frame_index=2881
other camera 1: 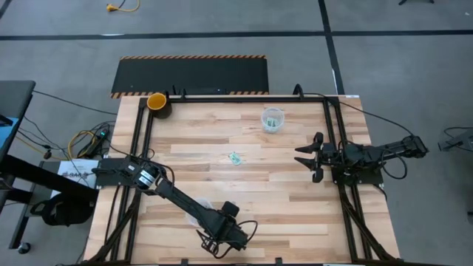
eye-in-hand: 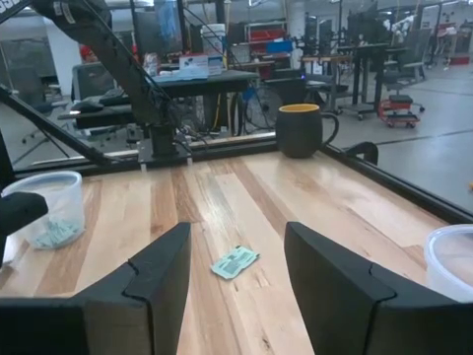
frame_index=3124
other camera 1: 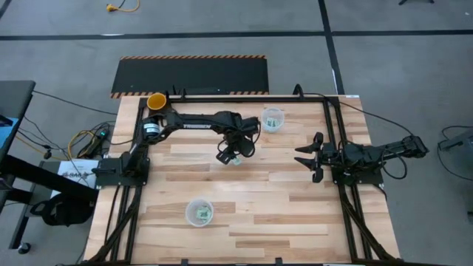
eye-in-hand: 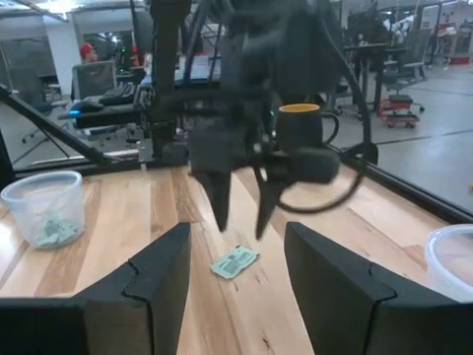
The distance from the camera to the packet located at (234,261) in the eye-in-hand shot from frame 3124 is 39cm.
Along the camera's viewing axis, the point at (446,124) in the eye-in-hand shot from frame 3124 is 392cm out.
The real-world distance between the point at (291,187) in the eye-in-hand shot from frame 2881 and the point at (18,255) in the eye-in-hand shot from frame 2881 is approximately 45cm.
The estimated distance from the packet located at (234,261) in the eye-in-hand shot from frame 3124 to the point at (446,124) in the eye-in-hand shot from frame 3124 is 433cm.
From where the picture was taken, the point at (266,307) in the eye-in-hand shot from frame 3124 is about 33cm away.
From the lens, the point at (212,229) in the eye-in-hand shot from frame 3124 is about 47cm away.
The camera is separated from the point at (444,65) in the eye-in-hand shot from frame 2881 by 409cm.
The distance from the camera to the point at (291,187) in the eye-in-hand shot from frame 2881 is 61cm.
